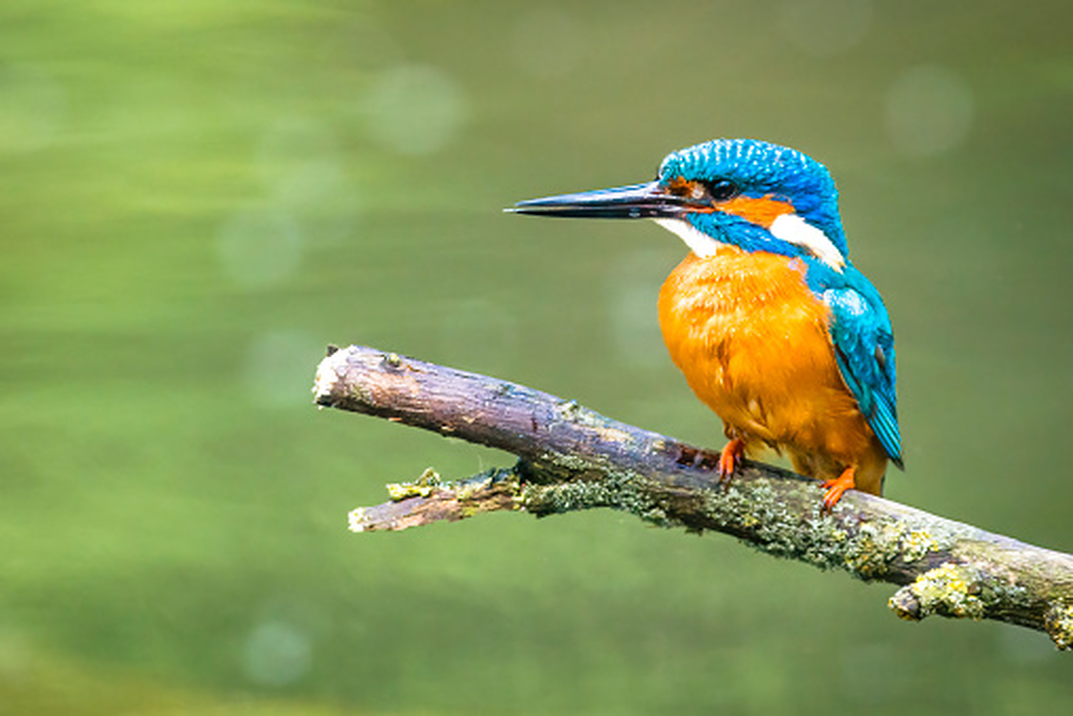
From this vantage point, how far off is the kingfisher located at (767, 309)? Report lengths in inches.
13.9
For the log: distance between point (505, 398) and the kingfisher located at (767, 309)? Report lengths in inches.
2.4
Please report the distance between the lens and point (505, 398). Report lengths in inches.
13.1
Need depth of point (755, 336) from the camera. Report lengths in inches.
13.8
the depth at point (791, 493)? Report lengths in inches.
13.7
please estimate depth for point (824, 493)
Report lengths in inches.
13.7
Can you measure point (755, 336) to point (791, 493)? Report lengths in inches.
1.3
